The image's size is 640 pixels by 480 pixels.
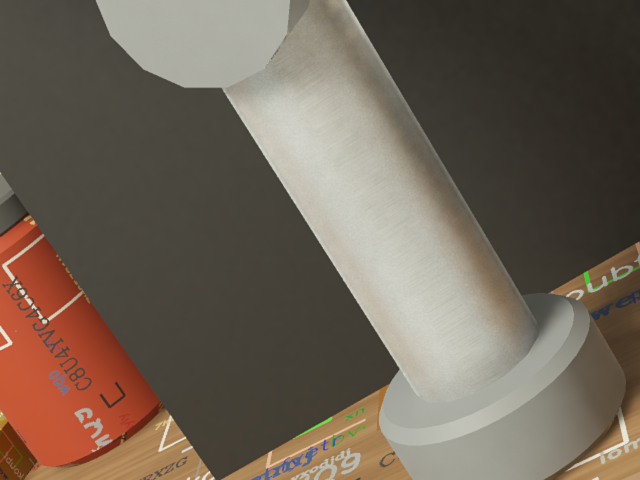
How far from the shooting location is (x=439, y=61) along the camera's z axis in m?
0.596

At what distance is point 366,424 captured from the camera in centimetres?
61.7

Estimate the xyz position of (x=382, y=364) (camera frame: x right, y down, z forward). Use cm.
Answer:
(2.6, 5.2, 63.5)

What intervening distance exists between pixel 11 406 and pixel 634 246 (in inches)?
12.45

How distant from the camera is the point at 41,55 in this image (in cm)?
58.7

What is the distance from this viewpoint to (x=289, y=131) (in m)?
0.477

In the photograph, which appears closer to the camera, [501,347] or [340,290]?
[501,347]

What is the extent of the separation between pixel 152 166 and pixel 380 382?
13.3cm

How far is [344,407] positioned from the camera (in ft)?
2.101

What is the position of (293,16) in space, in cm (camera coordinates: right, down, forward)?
(-0.8, -6.7, 45.2)

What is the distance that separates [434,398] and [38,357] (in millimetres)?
273

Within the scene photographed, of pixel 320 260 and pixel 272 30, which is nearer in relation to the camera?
pixel 272 30

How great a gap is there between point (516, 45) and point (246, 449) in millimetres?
204

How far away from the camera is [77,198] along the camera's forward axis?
606mm

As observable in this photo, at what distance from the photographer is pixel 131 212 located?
609mm

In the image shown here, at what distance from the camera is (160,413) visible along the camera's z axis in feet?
2.483

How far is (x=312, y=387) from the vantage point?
2.089 ft

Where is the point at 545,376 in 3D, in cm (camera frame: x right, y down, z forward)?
(7.3, 4.4, 49.3)

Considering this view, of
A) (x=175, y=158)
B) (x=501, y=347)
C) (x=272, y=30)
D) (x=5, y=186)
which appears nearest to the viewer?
(x=272, y=30)

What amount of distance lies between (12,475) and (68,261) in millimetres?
205

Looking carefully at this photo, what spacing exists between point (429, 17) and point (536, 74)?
1.93 inches

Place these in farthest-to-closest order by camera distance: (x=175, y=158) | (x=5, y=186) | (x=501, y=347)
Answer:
(x=5, y=186), (x=175, y=158), (x=501, y=347)

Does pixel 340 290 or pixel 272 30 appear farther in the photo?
pixel 340 290
